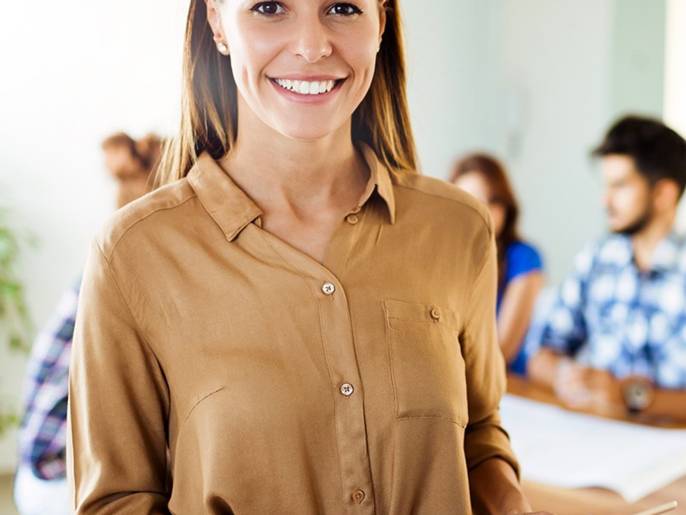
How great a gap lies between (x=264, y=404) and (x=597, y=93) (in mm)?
5025

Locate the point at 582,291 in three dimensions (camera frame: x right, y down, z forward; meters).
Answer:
(0.61, 0.09, 2.76)

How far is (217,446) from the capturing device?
1.04 meters

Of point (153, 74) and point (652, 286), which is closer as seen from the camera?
point (652, 286)

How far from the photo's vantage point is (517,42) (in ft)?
18.8

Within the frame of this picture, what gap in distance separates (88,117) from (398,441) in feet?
10.9

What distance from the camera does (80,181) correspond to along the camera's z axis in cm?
423

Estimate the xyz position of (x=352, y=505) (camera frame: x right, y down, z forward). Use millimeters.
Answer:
(10, 241, 1082)

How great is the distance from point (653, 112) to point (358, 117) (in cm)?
394

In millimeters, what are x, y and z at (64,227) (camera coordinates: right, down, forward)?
(-1062, -116, 4253)

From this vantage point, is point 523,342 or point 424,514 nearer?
point 424,514

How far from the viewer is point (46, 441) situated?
2.24m

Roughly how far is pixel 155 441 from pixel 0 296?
323cm

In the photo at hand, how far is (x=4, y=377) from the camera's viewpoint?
4.33 m

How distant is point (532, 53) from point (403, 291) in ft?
15.9

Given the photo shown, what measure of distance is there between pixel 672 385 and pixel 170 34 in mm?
2477

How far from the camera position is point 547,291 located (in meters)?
5.49

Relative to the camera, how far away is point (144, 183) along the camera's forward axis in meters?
2.44

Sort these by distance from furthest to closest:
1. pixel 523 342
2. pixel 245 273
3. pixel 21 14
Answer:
pixel 21 14, pixel 523 342, pixel 245 273

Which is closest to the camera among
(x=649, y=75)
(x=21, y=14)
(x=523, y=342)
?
(x=523, y=342)

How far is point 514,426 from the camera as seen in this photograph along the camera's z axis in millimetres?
2213

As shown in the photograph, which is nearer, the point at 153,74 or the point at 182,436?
the point at 182,436

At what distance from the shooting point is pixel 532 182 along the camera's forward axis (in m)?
5.86
